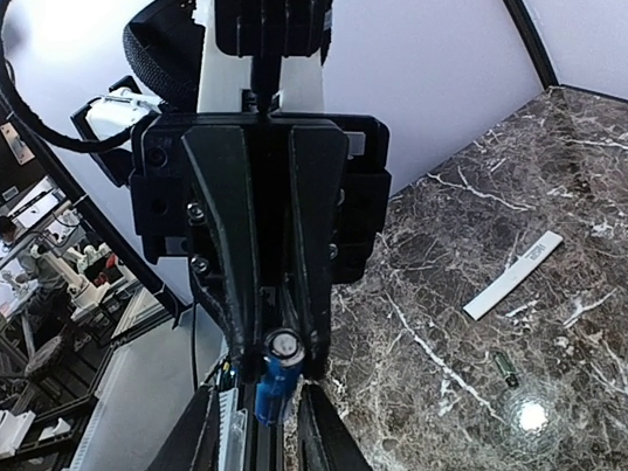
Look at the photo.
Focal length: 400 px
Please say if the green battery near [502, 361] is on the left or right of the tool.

right

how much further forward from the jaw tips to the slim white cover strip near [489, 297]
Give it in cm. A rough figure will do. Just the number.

26

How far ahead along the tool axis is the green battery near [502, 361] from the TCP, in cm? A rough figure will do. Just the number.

16

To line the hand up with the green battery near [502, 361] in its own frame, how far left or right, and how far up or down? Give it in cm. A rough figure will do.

24 to the right, 20 down

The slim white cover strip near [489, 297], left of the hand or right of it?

right

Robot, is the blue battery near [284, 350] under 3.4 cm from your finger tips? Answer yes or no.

yes

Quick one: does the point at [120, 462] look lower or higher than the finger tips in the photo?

lower

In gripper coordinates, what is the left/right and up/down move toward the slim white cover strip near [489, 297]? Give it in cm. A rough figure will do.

27 to the right, 19 down

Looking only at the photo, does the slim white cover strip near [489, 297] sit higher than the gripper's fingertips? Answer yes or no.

yes

